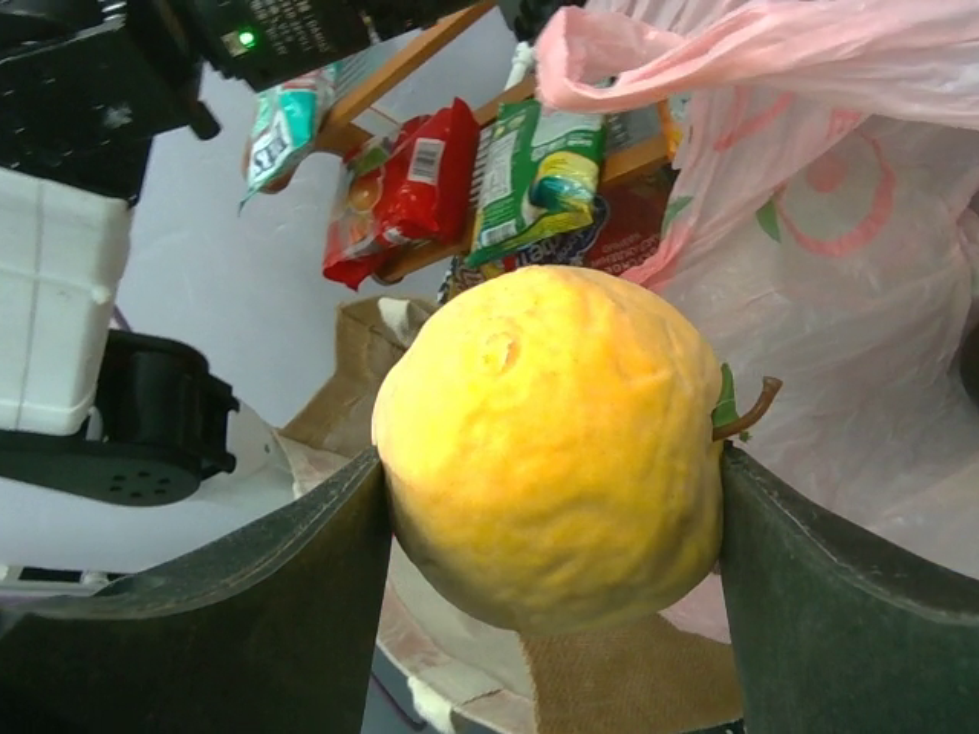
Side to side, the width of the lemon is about 0.066 m.
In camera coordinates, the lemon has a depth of 0.111 m.
